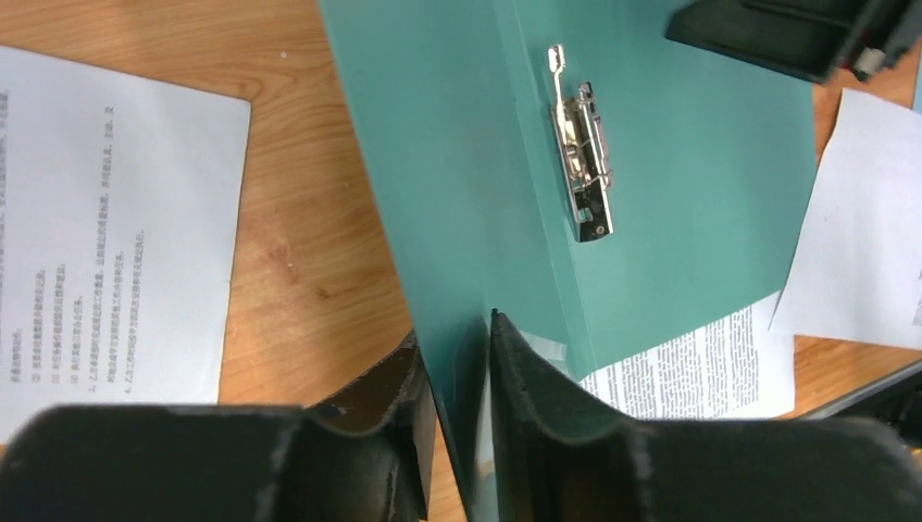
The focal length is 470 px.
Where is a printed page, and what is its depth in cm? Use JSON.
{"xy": [852, 288], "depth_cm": 43.1}
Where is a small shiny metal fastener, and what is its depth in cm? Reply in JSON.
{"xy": [581, 141], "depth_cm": 31.1}
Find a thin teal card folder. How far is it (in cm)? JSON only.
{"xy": [680, 216], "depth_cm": 35.8}
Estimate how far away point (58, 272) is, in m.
0.250
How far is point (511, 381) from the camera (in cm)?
9.4
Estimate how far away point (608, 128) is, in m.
0.325
